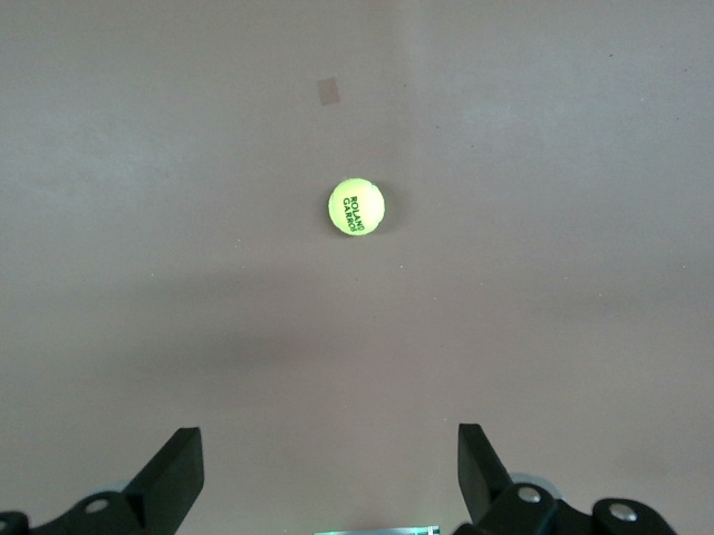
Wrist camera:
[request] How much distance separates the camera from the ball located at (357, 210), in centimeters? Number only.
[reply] 51
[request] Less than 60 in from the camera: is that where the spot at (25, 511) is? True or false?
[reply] True
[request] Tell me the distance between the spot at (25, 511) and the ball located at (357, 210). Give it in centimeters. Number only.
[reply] 70
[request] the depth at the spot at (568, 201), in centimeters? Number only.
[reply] 55
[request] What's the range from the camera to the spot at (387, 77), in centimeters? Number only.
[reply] 52
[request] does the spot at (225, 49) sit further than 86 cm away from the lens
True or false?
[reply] False
